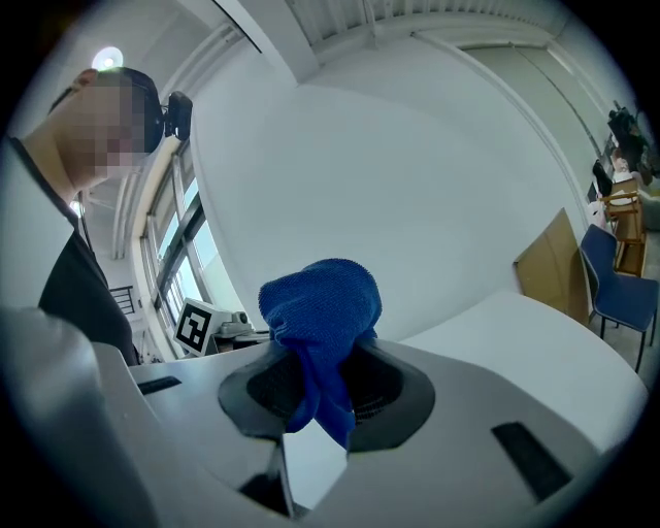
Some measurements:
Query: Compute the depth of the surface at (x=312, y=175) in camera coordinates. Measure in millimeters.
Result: 744 millimetres, roughly.
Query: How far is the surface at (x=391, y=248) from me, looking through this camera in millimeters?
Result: I'd say 664 millimetres.
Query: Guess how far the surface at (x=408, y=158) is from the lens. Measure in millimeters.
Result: I'd say 605 millimetres.
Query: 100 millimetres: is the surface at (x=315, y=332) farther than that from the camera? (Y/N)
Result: N
